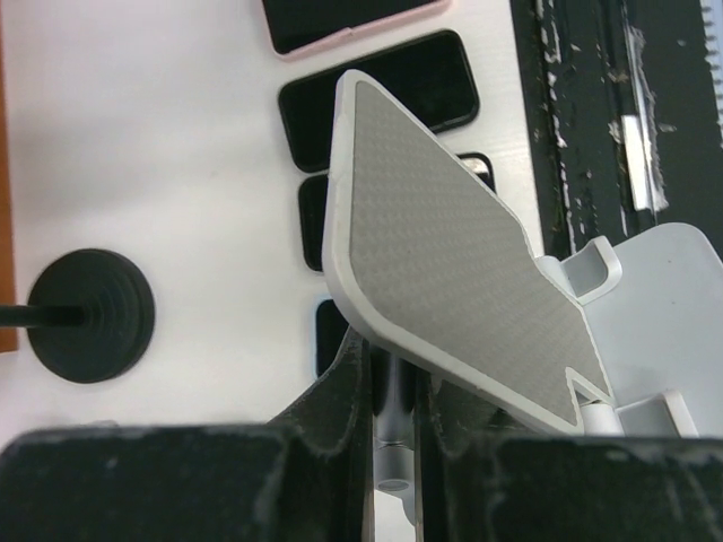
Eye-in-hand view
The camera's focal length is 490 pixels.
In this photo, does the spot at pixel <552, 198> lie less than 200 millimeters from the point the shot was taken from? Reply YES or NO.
NO.

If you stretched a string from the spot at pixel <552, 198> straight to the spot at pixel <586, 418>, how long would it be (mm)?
277 millimeters.

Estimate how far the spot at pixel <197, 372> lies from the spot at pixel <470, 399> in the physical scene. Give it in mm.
364 millimeters.

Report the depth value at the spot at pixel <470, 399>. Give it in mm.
86 millimeters.

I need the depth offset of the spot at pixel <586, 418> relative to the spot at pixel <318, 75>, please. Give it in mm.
-285 millimeters.

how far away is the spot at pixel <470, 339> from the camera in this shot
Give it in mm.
83 millimeters.

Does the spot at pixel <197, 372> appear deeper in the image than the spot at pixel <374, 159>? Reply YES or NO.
YES.

